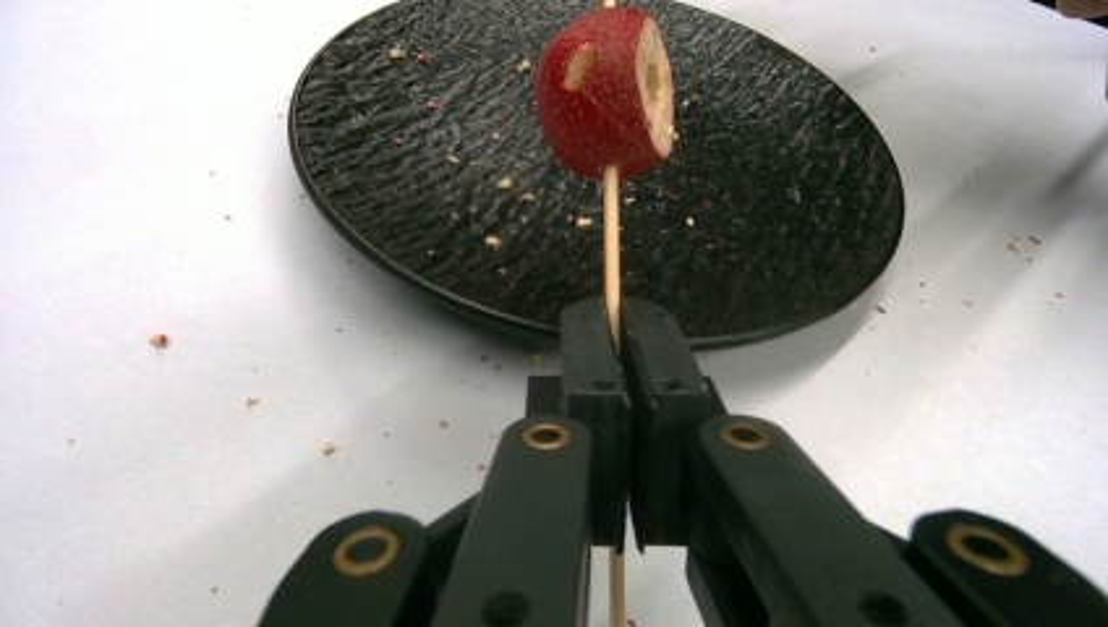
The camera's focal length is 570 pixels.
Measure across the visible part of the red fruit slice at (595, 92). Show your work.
Physical span ≈ 2.5 cm
Edge pixels: (537, 92), (672, 92)
Apparent span = 672 - 537 = 135 px
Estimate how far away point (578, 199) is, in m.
0.188
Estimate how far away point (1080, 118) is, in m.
0.286
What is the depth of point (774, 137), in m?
0.219
